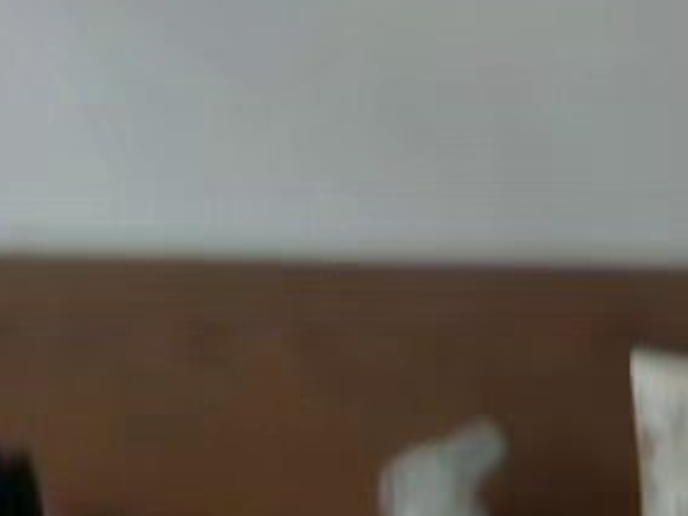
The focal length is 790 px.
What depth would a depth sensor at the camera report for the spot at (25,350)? about 67.6 centimeters
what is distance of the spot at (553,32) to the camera about 52.4 centimeters
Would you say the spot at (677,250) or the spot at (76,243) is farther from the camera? the spot at (76,243)
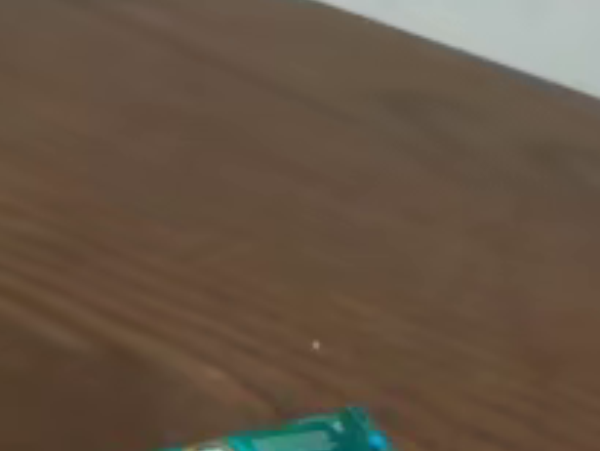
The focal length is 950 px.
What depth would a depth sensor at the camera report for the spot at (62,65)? about 47.1 centimeters
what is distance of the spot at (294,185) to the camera about 43.9 centimeters
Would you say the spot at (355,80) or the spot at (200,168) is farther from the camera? the spot at (355,80)
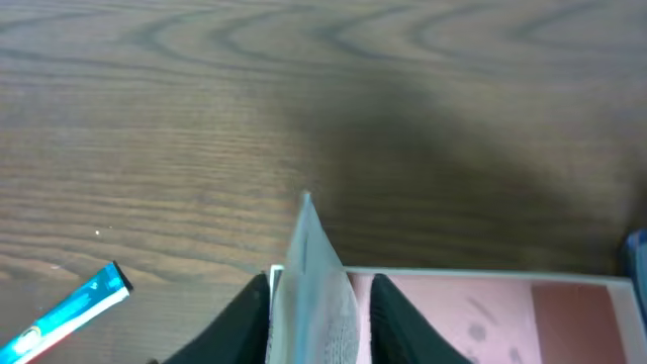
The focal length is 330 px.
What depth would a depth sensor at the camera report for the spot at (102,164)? about 30.3 centimeters
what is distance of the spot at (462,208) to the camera about 27.8 centimeters
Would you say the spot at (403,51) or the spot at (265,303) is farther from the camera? the spot at (403,51)
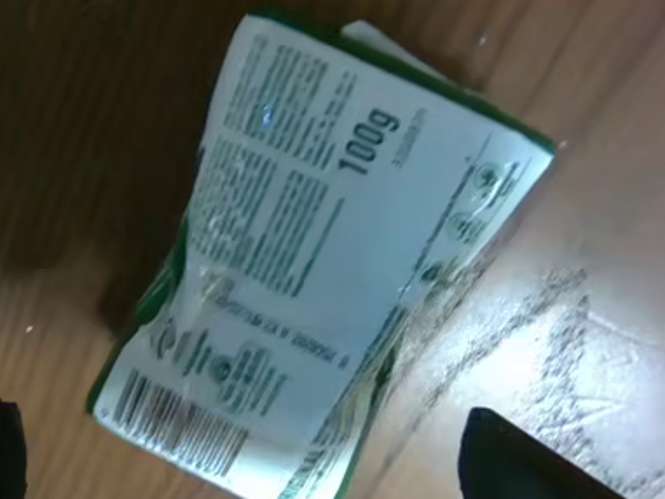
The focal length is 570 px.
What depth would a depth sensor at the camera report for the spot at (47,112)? about 11.9 centimeters
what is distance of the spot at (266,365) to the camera about 10.1 centimeters
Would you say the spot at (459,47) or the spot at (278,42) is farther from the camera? the spot at (459,47)
